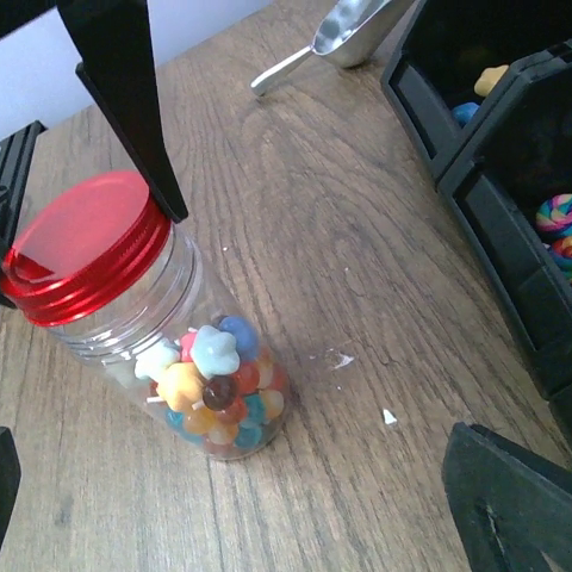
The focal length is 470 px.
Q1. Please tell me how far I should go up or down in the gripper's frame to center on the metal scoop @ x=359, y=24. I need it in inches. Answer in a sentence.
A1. The up/down move of the end effector in its own frame that lines it up with the metal scoop @ x=359, y=24 is 4.2 inches up.

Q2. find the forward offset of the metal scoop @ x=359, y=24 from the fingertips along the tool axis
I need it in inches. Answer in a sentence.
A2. To be level with the metal scoop @ x=359, y=24, the gripper must still advance 14.5 inches.

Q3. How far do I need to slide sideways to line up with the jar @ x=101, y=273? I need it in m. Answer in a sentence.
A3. For the fingers to line up with the jar @ x=101, y=273, the hand should shift 0.039 metres to the left.

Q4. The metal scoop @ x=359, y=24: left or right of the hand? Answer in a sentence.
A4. To bring the tool in line with the metal scoop @ x=359, y=24, nudge it right.

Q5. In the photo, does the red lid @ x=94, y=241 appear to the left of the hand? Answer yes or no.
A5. Yes.

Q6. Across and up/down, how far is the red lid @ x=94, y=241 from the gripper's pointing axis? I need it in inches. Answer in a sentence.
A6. The sideways and vertical offset from the gripper's axis to the red lid @ x=94, y=241 is 1.7 inches to the left and 0.8 inches up.

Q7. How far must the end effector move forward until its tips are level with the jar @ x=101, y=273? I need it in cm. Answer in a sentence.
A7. Counting only the direction the gripper points, the jar @ x=101, y=273 is ahead of the jaw tips by 5.6 centimetres.

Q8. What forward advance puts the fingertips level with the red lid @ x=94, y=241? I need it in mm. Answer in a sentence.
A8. Along where the gripper points, the separation between its tips and the red lid @ x=94, y=241 is 68 millimetres.

